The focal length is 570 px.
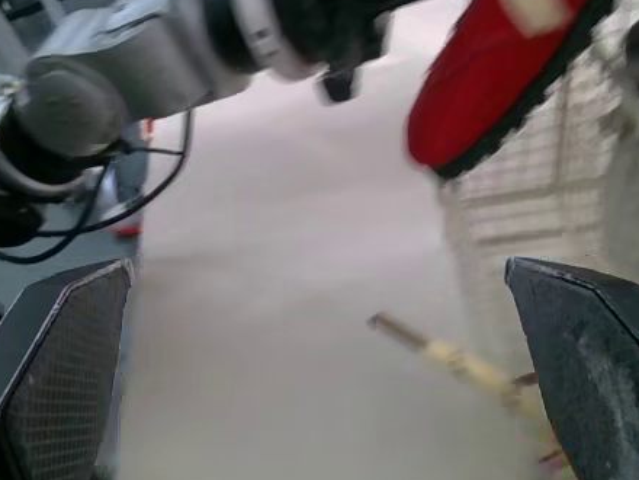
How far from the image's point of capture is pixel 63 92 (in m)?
0.28

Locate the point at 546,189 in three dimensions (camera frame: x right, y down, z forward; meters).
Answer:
(0.146, -0.032, 0.375)

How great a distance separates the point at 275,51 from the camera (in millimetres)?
243

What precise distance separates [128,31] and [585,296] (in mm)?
242

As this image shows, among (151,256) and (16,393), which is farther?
(151,256)

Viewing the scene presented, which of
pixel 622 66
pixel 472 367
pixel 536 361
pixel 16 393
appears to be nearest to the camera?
pixel 16 393

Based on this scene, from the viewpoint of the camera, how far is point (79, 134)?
300 mm

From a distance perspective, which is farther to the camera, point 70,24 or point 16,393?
point 70,24

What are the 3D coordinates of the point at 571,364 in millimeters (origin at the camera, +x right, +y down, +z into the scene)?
(37, 18, 84)

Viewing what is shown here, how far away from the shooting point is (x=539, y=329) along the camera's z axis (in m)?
0.10

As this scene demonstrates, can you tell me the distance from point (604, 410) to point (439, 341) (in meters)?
0.25

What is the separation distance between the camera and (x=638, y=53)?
214 millimetres

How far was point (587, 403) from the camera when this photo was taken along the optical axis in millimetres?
79

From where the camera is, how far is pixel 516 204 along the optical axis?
0.38 m

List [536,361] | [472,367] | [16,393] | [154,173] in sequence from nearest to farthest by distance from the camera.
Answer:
[16,393], [536,361], [472,367], [154,173]

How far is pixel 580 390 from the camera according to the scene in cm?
8.1

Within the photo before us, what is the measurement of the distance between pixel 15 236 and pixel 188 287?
117mm

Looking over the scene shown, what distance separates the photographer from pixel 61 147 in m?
0.31

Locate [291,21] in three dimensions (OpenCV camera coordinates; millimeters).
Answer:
(-12, -89, 233)

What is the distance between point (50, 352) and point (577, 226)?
0.35 metres

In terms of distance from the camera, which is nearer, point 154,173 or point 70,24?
point 70,24

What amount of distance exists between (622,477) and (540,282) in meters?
0.04

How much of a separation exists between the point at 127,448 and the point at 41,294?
28.0cm
